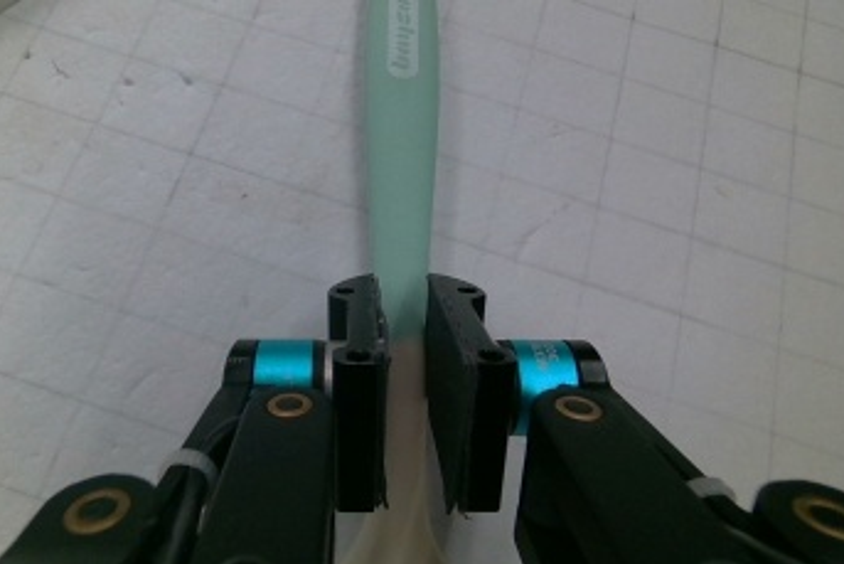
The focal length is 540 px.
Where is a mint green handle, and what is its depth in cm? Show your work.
Position in the image: (402, 104)
Edges: (368, 168), (434, 170)
Apparent span = √((434 − 368)² + (170 − 168)²) = 66 px
Actual span ≈ 1.3 cm
Distance = focal length × actual span / apparent span = 540 × 1.3 / 66 = 10.6 cm
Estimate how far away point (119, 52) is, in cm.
13.0
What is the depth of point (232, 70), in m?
0.131
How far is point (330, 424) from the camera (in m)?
0.066
